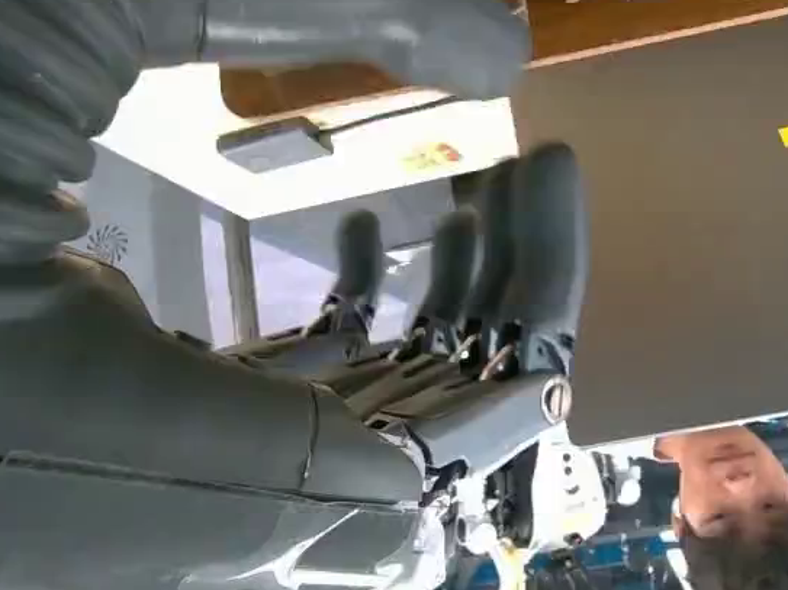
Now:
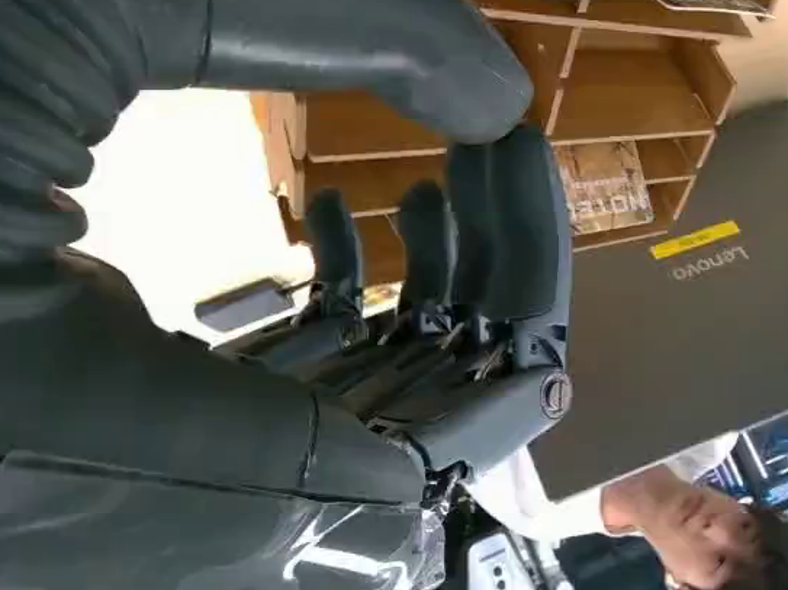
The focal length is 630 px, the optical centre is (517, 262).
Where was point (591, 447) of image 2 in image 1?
[639, 385]
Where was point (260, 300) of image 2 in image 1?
[288, 138]
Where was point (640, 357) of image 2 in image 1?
[733, 277]
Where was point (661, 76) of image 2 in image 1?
out of view
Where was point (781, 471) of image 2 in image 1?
out of view
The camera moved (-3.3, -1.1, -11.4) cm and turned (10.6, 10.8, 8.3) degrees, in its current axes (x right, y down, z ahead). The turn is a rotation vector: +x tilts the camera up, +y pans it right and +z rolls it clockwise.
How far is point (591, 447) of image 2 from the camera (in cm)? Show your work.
In image 1: (639, 385)
Lens distortion: small
Corrected for the turn = (639, 385) rotated by (-10.6, -10.8, -8.3) degrees = (548, 496)
Disparity in y = 496 - 447 = 49 px
Pixels from centre = 496 - 262 = 234 px
Depth = (focal length · move down - pixels from centre · move ahead) / disparity = (630 · (-1.1) - 234 · (-11.4)) / 49 = (-693 - (-2667.6)) / 49 = 1974.6 / 49 = 40.3 cm
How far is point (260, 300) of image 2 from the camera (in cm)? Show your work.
In image 1: (288, 138)
Lens distortion: small
Corrected for the turn = (288, 138) rotated by (-10.6, -10.8, -8.3) degrees = (138, 296)
Disparity in x = 138 - 260 = -122 px
Pixels from centre = 138 - 517 = -379 px
Depth = (focal length · move right - pixels from centre · move ahead) / disparity = (630 · (-3.3) - (-379) · (-11.4)) / (-122) = (-2079 - 4320.6) / (-122) = -6399.6 / (-122) = 52.5 cm
